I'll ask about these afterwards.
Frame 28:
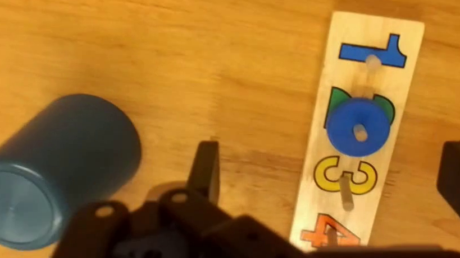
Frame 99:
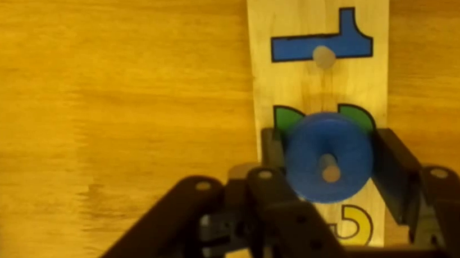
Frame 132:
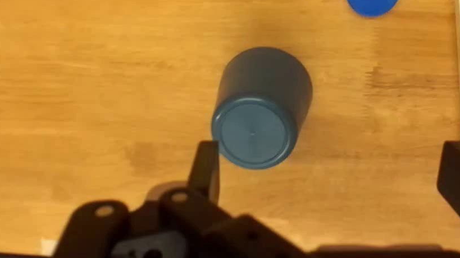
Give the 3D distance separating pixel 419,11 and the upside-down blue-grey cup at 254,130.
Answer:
about 15.5 centimeters
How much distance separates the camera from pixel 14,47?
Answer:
about 37.7 centimeters
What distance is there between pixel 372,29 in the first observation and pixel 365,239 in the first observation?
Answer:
about 14.9 centimeters
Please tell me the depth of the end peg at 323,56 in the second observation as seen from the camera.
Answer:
about 16.1 centimeters
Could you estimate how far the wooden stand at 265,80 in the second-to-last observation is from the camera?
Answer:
about 16.7 centimeters
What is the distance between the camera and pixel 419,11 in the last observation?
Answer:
about 29.5 centimeters
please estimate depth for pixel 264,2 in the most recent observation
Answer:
about 31.5 centimeters
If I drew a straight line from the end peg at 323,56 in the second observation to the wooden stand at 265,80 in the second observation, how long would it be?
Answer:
about 2.5 centimeters
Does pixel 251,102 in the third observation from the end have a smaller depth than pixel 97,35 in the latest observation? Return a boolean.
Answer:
true
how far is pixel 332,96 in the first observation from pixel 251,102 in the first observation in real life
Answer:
about 5.4 centimeters
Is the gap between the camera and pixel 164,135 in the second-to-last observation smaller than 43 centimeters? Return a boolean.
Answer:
true
